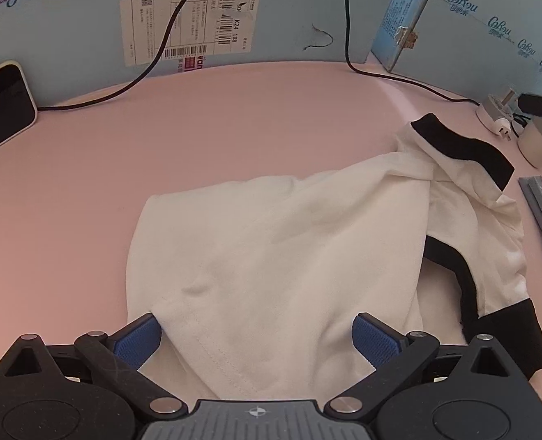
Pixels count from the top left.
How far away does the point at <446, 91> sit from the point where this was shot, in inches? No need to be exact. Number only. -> 16
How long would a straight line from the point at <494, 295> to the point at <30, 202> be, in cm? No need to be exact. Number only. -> 38
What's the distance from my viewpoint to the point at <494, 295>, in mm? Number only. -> 210
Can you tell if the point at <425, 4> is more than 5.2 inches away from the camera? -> Yes
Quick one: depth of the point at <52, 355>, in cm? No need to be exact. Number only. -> 7
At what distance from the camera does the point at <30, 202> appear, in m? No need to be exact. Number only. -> 0.18
